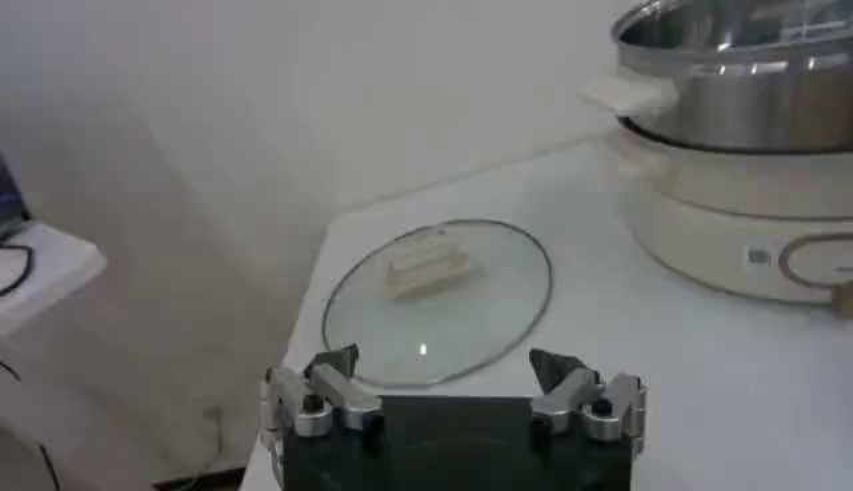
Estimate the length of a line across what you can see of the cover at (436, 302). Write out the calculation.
Actual span ≈ 28.5 cm
Edge pixels: (321, 349), (548, 258)
Span in the image = √((548 - 321)² + (349 - 258)²) = 245 px
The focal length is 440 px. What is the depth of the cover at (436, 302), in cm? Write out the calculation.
Distance = focal length · actual span / span in the image = 440 · 28.5 / 245 = 51.2 cm
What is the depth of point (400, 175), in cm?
76.5
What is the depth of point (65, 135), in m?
0.750
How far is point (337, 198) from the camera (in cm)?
79.6
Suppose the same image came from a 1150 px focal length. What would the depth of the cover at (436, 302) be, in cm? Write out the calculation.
Distance = focal length · actual span / span in the image = 1150 · 28.5 / 245 = 133.8 cm
